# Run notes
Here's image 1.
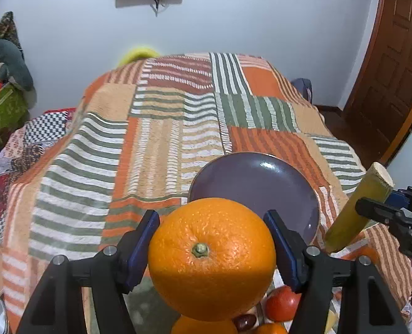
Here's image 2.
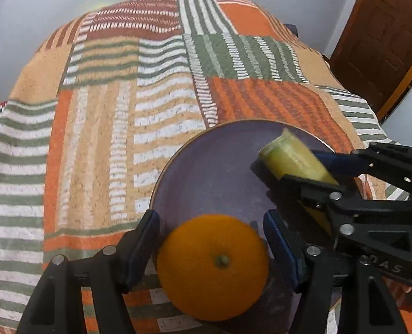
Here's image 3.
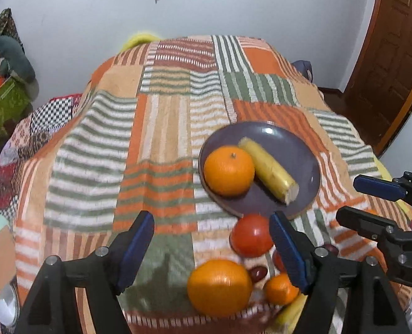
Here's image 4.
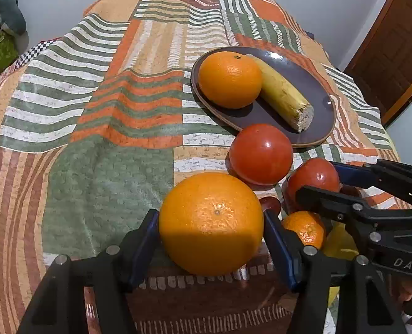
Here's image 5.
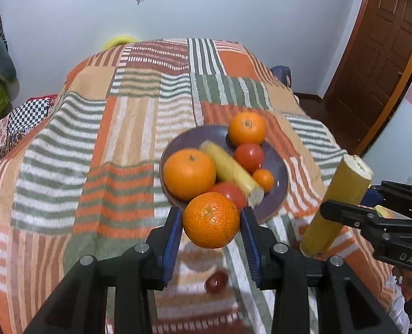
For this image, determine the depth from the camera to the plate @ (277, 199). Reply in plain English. Roughly 25.3 centimeters from the viewpoint.
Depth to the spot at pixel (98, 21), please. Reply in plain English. It's roughly 77.6 centimeters from the lens.
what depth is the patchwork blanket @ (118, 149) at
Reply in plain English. Depth: 28.9 centimeters.
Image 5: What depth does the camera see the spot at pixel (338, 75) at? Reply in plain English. Its depth is about 155.4 centimeters.
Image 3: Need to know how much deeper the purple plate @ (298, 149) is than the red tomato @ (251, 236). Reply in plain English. Around 12.0 centimeters deeper.
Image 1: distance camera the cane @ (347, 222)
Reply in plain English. It's about 15.2 centimeters away.
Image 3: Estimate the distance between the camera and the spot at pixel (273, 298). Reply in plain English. Its depth is about 15.2 centimeters.
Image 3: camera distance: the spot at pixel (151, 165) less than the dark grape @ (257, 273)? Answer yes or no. No
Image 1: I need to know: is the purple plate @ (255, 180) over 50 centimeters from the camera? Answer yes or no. No
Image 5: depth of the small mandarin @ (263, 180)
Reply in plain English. About 25.1 centimeters from the camera.
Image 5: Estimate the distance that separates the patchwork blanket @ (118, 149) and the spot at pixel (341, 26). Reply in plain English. 229.7 centimeters
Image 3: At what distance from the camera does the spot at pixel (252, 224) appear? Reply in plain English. I'd estimate 19.0 centimeters.
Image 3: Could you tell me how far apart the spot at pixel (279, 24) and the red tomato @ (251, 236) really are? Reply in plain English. ~155.6 centimeters
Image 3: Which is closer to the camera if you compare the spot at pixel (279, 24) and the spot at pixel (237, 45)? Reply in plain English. The spot at pixel (237, 45) is closer.
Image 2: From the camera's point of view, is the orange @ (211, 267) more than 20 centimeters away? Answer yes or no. No
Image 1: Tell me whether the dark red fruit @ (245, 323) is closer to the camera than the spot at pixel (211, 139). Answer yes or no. Yes
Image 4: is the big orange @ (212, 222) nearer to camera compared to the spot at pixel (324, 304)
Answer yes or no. No
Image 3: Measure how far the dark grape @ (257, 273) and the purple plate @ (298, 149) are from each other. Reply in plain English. Roughly 22.0 centimeters.
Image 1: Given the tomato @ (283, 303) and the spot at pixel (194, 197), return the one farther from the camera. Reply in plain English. the spot at pixel (194, 197)
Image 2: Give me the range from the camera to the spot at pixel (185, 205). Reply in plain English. The depth is 14.5 centimeters.
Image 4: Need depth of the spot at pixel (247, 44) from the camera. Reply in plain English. Estimated at 30.2 centimeters.
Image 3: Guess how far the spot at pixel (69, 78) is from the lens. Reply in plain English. 100.2 centimeters or so.
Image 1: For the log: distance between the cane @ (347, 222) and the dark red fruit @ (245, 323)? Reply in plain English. I get 14.8 centimeters.
